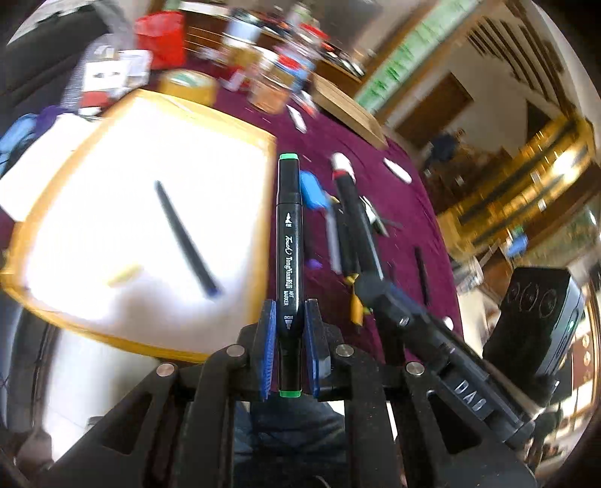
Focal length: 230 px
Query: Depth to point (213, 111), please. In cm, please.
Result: 29.1 centimeters
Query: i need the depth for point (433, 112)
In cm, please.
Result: 367.3 centimeters
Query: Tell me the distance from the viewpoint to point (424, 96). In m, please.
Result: 3.499 meters
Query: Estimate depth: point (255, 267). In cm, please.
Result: 24.6 centimeters
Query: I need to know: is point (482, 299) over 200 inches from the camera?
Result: nope
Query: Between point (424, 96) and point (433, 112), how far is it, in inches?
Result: 16.3 inches
